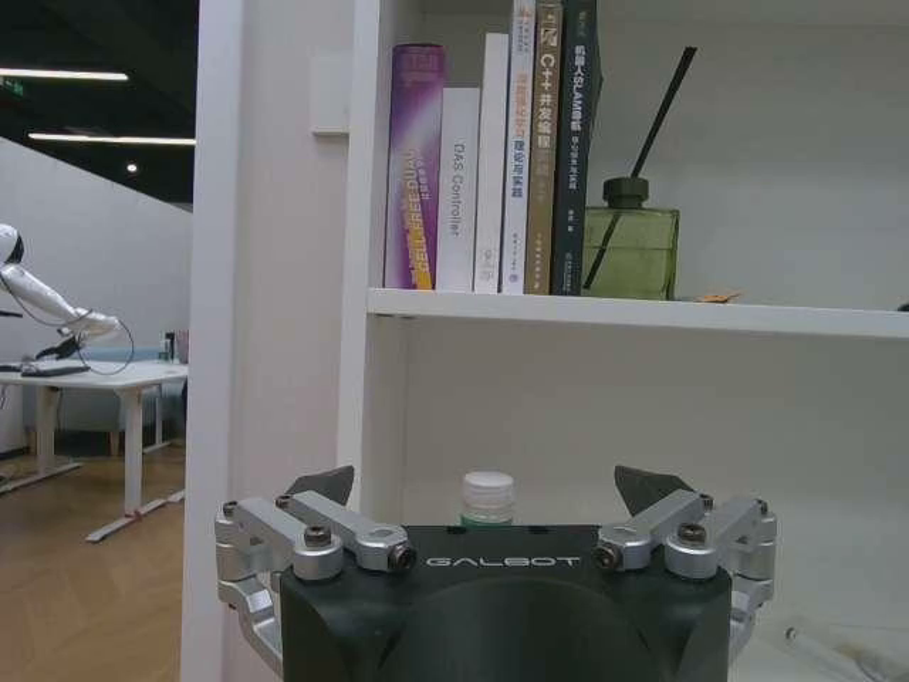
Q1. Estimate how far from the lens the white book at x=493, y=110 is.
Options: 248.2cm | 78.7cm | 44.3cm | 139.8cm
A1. 44.3cm

